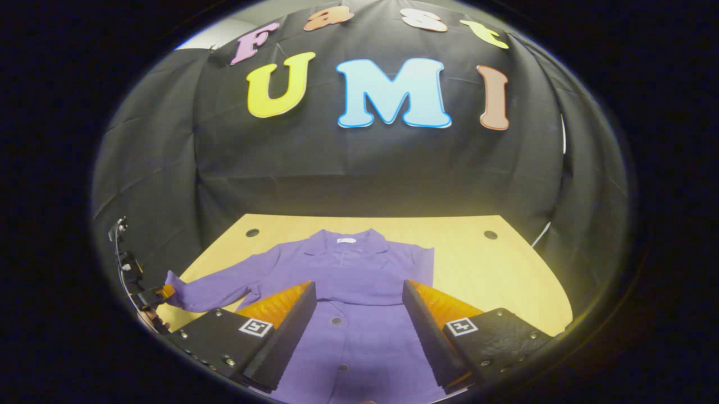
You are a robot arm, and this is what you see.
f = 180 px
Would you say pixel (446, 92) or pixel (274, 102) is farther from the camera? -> Pixel (274, 102).
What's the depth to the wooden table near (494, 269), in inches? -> 14.1 in.
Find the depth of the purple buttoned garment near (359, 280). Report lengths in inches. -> 13.5 in.
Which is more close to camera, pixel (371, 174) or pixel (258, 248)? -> Pixel (258, 248).
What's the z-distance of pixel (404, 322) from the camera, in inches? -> 10.2 in.
